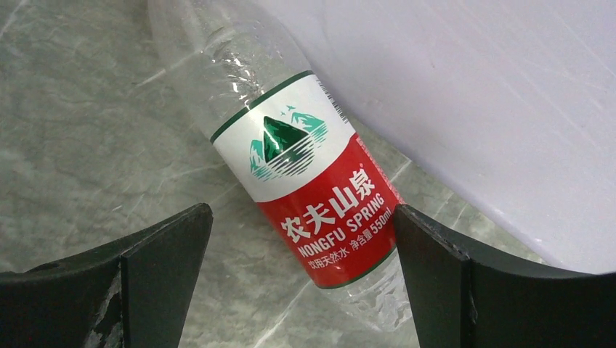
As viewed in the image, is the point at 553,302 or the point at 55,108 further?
the point at 55,108

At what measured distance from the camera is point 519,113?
11.31 inches

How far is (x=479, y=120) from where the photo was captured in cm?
26.6

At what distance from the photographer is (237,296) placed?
174mm

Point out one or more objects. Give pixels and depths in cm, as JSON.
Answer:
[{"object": "counter", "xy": [87, 145], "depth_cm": 15.7}, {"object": "red-labelled bottle", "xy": [319, 196], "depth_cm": 13.2}, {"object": "wall", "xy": [494, 94], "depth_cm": 27.8}]

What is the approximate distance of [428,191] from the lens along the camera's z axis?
23.8 centimetres

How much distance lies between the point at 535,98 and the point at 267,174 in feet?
0.960

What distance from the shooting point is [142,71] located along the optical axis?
0.172 meters

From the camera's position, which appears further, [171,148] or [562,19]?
[562,19]

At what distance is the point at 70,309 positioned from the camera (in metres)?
0.065

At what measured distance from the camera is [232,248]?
17.7 cm

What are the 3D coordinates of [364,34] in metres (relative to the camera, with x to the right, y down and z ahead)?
(0.036, -0.099, 0.225)

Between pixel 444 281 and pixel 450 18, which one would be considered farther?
pixel 450 18

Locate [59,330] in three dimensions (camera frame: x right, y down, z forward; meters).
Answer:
(-0.051, 0.032, 0.063)

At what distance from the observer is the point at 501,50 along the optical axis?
0.939 ft

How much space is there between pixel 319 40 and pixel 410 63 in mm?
76

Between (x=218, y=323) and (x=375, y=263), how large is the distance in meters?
0.094

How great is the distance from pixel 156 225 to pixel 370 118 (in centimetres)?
15.8
